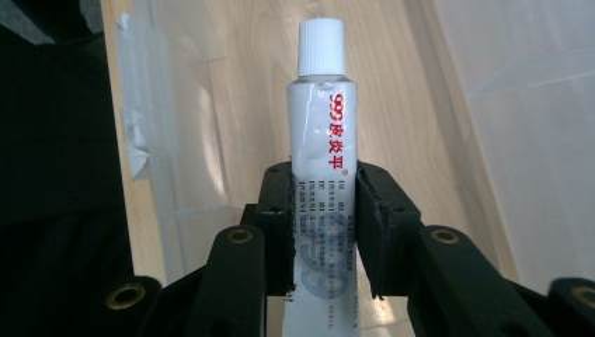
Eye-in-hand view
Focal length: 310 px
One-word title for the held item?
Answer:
Tube
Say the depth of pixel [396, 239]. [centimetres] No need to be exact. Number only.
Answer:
8
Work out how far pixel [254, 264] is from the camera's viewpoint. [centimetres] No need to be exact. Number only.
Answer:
6
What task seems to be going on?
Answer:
A black gripper is grasping a white tube between clear plastic bins.
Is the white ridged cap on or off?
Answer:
on
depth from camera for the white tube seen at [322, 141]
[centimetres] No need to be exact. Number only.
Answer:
9
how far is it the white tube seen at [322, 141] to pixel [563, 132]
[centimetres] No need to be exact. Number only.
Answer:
23
